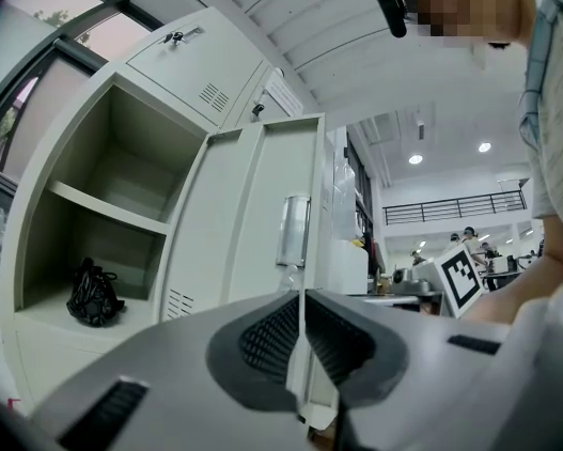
- Please report the distance between the lens and the door at 248,219. Give it in centimetres. Roughly is fine. Number only.
= 22
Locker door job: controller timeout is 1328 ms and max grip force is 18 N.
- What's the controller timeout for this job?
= The controller timeout is 1328 ms.
- Let me know the depth of the point at 359,87. Give it in centimetres. Roughly is fine. Number only.
= 116
- Based on this photo, what's the distance between the door at 248,219 and the point at 256,244 (centimetres)? Roughly is fine. Number only.
= 4
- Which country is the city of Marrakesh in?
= Marrakesh is in Morocco.
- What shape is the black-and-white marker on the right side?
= It's a square with a blocky pattern inside.
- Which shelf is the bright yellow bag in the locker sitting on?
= The bag is black, on the lower shelf.
- For this image, determine the depth of the point at 256,244. Give it in centimetres. Roughly is fine. Number only.
= 20
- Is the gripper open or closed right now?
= The gripper looks closed, with its two fingers together around the edge of the locker door.
